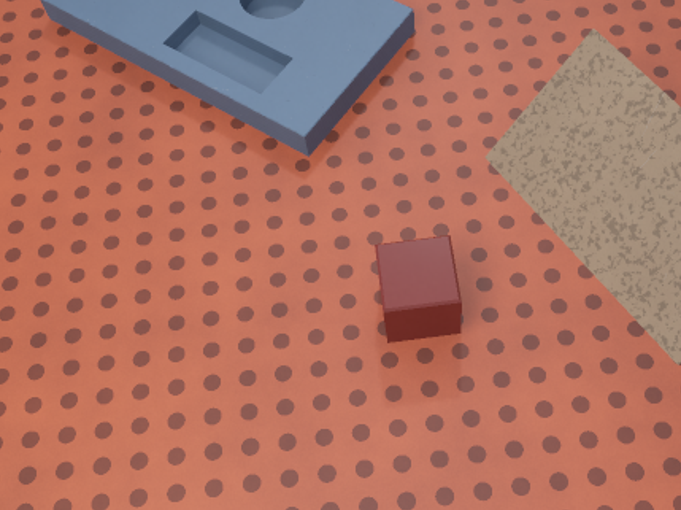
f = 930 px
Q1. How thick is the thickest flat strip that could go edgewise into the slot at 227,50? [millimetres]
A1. ~28 millimeters

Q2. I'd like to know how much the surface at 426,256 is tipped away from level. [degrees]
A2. ~0°

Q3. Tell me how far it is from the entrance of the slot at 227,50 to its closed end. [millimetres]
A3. ~11 millimeters

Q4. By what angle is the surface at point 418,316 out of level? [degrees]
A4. ~90°

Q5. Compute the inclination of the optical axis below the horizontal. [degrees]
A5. ~60°

